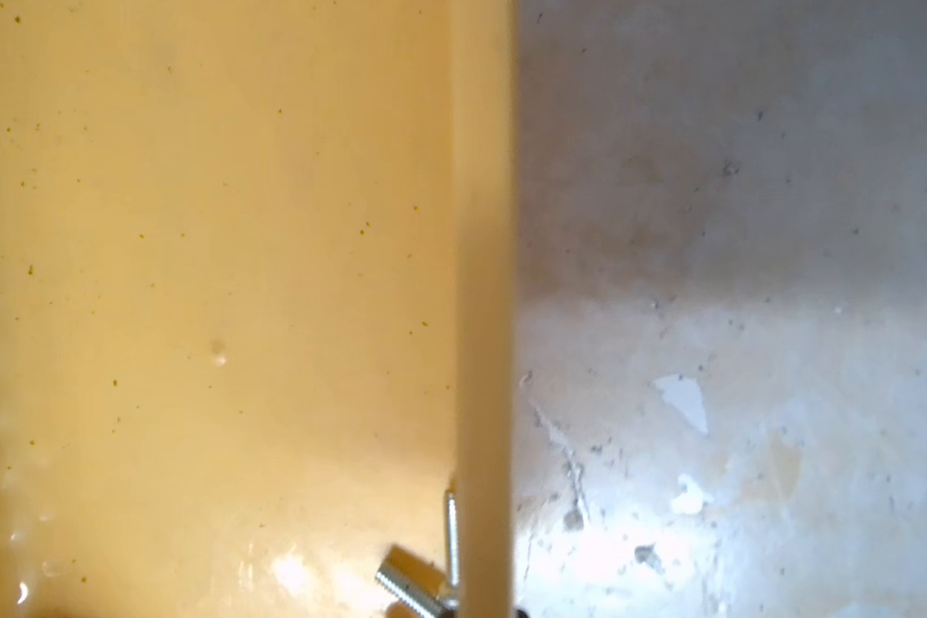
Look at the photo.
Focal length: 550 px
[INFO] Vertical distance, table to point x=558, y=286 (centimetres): 0.0
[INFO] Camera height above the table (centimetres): 16.9
